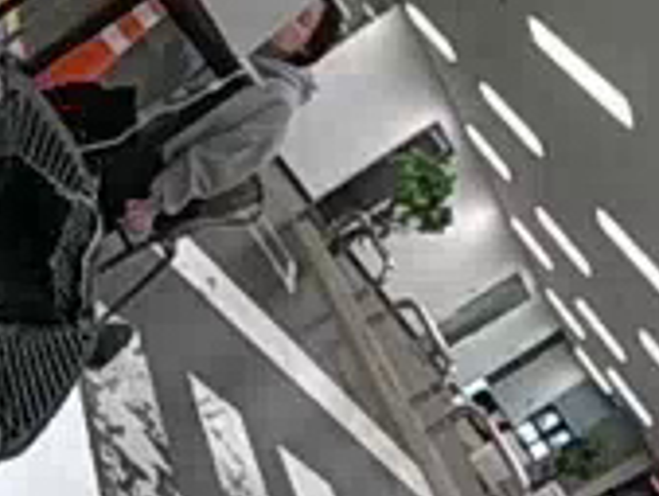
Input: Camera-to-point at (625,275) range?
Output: The depth is 723 cm.
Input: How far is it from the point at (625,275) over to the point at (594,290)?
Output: I'd say 66 cm.
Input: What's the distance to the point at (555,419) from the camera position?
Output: Depth: 814 cm.
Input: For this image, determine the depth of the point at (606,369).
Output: Somewhere near 826 cm.
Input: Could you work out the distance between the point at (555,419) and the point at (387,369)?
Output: Just about 190 cm.
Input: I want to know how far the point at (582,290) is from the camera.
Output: I'd estimate 798 cm.
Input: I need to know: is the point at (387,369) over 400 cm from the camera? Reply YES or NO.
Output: YES
